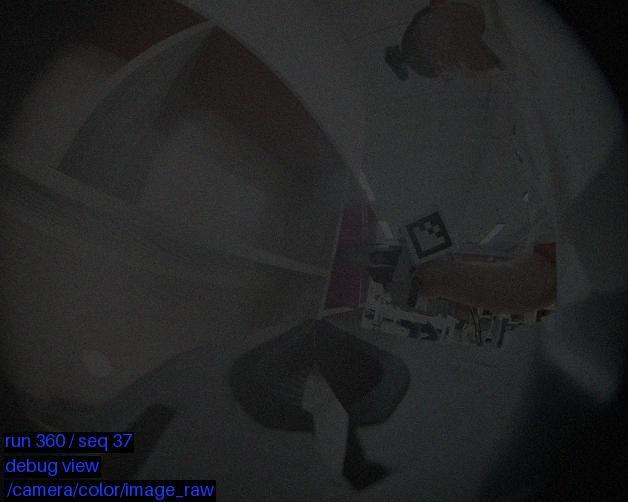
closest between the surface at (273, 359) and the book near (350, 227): The surface at (273, 359)
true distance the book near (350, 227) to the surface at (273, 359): 26 cm
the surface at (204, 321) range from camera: 19 cm
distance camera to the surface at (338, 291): 30 cm
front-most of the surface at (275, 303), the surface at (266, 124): The surface at (266, 124)
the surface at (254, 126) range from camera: 21 cm
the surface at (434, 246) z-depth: 17 cm
